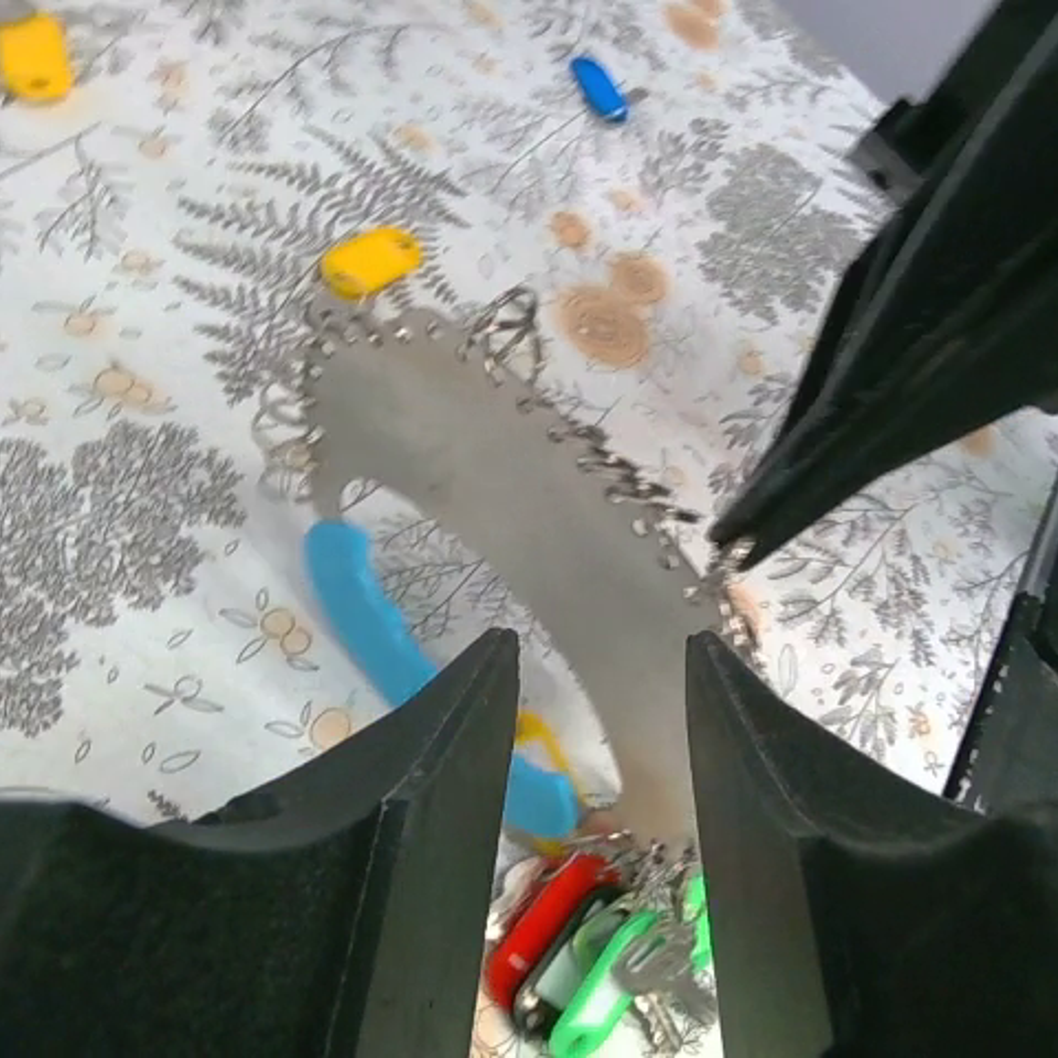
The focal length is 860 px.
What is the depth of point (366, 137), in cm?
36.9
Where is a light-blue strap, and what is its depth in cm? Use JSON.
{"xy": [371, 649], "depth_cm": 24.9}
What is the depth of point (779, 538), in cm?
17.5
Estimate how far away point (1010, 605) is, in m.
0.425
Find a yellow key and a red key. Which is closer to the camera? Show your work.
Yellow key: at (375, 258), depth: about 33.3 cm
Red key: at (580, 871), depth: about 25.3 cm
Compare the depths: 25.3 < 33.3
Closer: red key
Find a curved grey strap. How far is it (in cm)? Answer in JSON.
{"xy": [408, 417], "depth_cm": 20.0}
